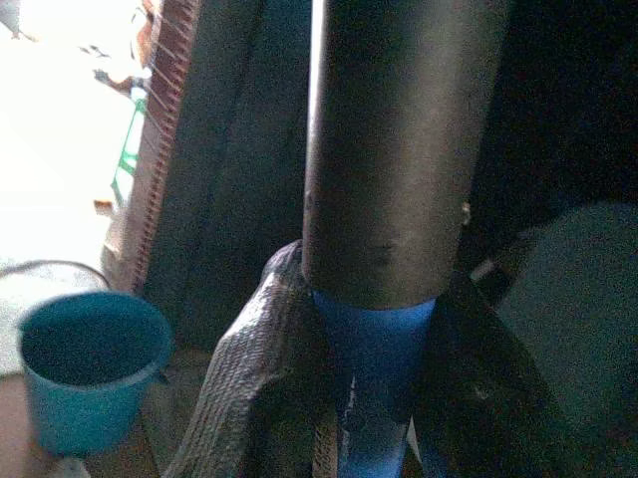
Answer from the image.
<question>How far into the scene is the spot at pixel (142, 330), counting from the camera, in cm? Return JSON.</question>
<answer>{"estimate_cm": 88.0}</answer>
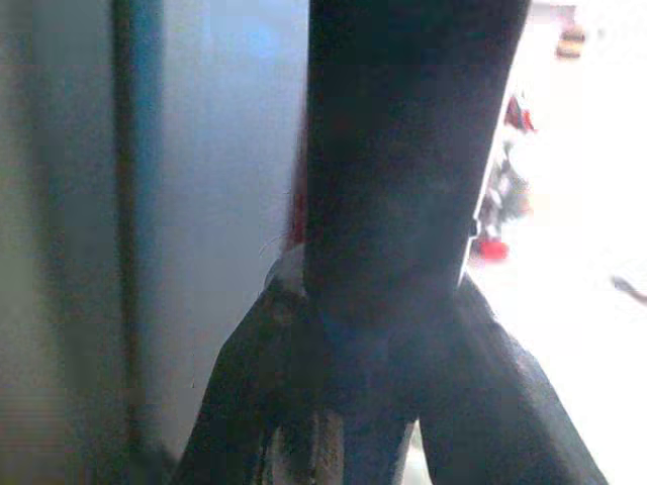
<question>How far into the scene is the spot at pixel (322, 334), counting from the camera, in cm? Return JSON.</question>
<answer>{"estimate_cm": 6.7}</answer>
